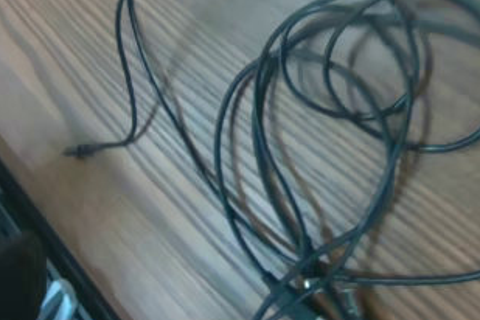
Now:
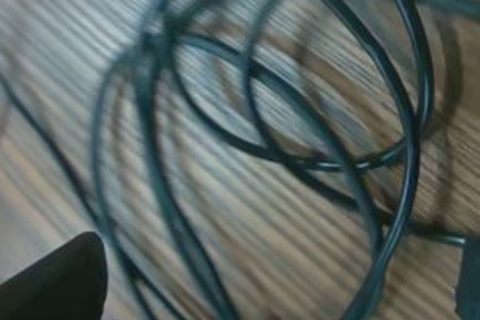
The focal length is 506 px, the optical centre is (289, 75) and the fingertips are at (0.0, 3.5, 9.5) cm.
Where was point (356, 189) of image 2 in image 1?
[382, 128]
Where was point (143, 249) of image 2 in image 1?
[240, 202]
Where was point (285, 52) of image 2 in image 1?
[344, 59]
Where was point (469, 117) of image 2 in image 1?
[436, 83]
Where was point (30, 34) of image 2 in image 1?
[183, 64]
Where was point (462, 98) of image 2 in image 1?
[432, 74]
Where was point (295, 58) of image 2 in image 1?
[349, 63]
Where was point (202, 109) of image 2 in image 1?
[299, 91]
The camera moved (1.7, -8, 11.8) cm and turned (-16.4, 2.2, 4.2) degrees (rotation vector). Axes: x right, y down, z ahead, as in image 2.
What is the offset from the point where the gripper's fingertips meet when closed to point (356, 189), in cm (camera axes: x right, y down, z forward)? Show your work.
Match in image 1: (382, 128)
Lens distortion: small
With the camera's turn undone = (382, 128) rotated by (16.4, -2.2, -4.2) degrees = (361, -24)
Parallax in y = -24 - 189 = -213 px
Pixels from centre = -24 - 75 = -99 px
Depth = (focal length * move down - pixels from centre * move ahead) / parallax = (506 * (-8) - (-99) * 11.8) / (-213) = (-4048 - (-1168.2)) / (-213) = -2879.8 / (-213) = 13.5 cm
Right of the camera = (x - centre x) * depth / focal length = (356 - 289) * 13.5 / 506 = 1.8 cm
Down from the camera = (y - centre y) * depth / focal length = (189 - 75) * 13.5 / 506 = 3.0 cm
Offset = (right, down, depth) - fingertips = (1.8, 3.0, 13.5) - (0.0, 3.5, 9.5) = (1.8, -0.5, 4.0) cm
Is that point where the fingertips would close? no
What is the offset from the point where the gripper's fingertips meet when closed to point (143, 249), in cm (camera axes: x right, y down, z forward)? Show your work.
Match in image 1: (240, 202)
Lens distortion: small
With the camera's turn undone = (240, 202) rotated by (16.4, -2.2, -4.2) degrees = (226, 59)
Parallax in y = 59 - 249 = -190 px
Pixels from centre = 59 - 75 = -16 px
Depth = (focal length * move down - pixels from centre * move ahead) / parallax = (506 * (-8) - (-16) * 11.8) / (-190) = (-4048 - (-188.8)) / (-190) = -3859.2 / (-190) = 20.3 cm
Right of the camera = (x - centre x) * depth / focal length = (143 - 289) * 20.3 / 506 = -5.9 cm
Down from the camera = (y - centre y) * depth / focal length = (249 - 75) * 20.3 / 506 = 7.0 cm
Offset = (right, down, depth) - fingertips = (-5.9, 7.0, 20.3) - (0.0, 3.5, 9.5) = (-5.9, 3.5, 10.8) cm
Is that point where the fingertips would close? no
